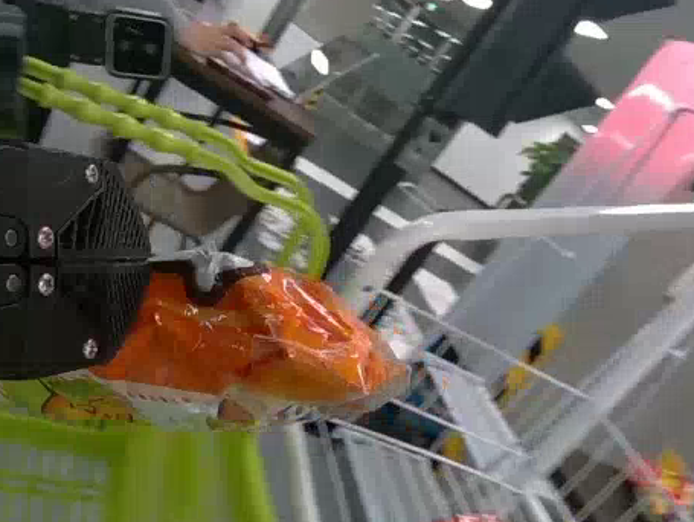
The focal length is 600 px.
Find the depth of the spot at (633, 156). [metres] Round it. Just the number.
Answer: 1.93
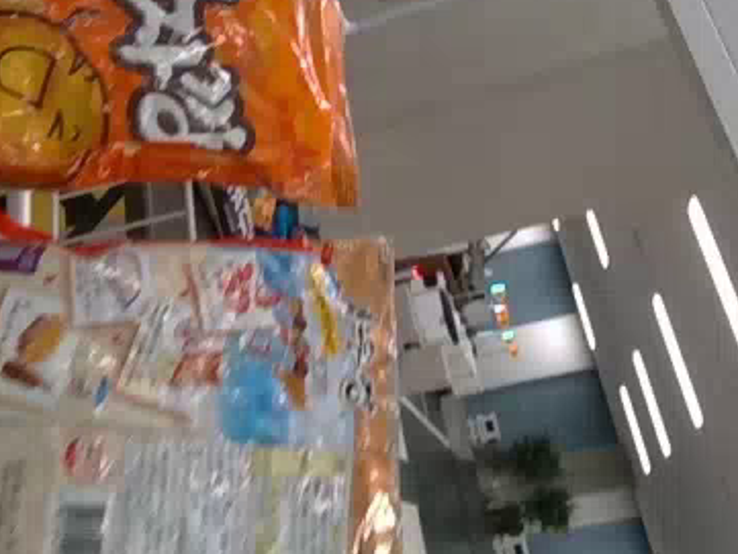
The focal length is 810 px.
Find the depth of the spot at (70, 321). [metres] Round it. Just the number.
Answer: 0.30
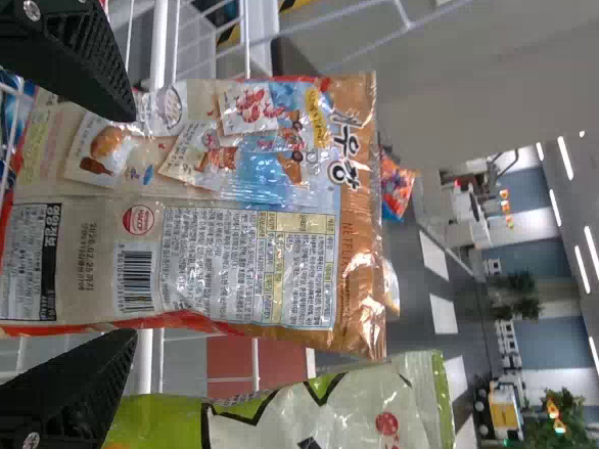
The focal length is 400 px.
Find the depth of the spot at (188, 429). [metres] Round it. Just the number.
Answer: 0.19
